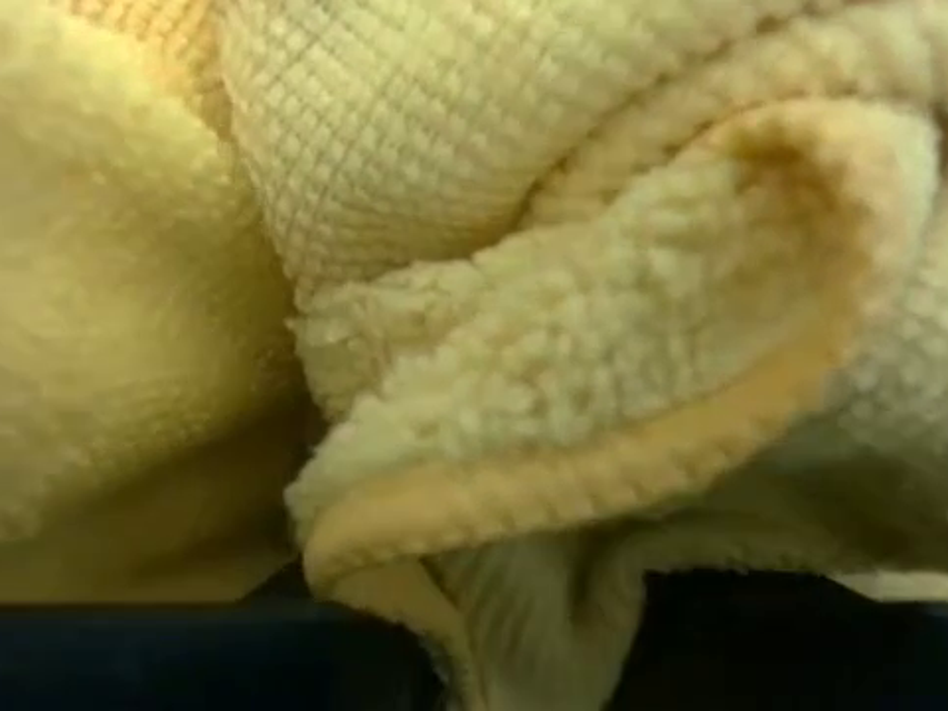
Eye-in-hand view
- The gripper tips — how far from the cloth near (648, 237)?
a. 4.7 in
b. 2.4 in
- b
